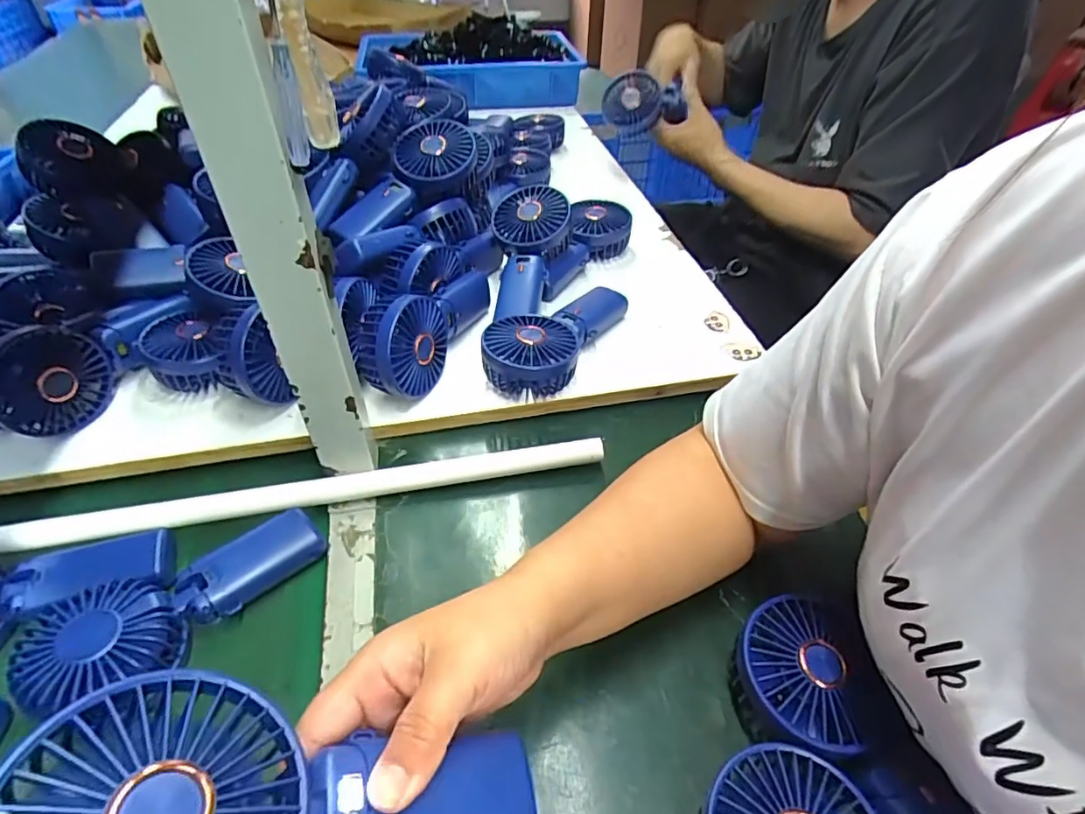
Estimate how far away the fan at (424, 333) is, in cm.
53.6
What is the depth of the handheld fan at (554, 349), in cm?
56.3
